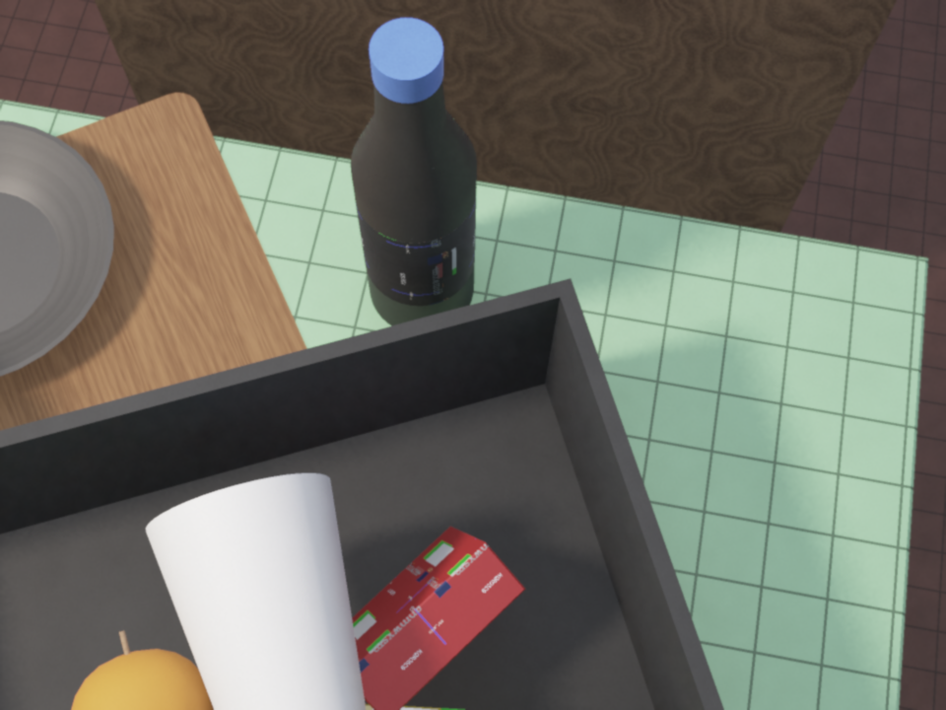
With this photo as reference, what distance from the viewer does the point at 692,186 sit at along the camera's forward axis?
52.12 inches

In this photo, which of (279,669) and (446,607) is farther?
(446,607)

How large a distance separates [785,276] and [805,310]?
2.3 cm

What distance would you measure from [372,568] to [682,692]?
0.598 feet

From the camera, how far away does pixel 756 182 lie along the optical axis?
129.4cm

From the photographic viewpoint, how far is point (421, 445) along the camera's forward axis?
703 mm

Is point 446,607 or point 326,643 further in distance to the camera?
point 446,607

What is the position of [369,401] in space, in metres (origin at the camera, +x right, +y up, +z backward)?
(-0.053, -0.024, -0.662)

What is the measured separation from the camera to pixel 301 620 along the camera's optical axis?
535 millimetres

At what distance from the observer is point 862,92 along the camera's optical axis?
1854 mm

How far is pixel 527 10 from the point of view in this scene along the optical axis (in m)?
1.107

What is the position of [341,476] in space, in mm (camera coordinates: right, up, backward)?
(-71, -65, -696)

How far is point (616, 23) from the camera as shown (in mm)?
1101

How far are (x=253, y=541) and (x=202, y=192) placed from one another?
293 mm

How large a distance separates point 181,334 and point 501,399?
0.602ft

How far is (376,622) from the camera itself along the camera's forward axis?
0.613 metres

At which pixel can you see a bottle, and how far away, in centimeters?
(414, 181), 58.5 centimeters
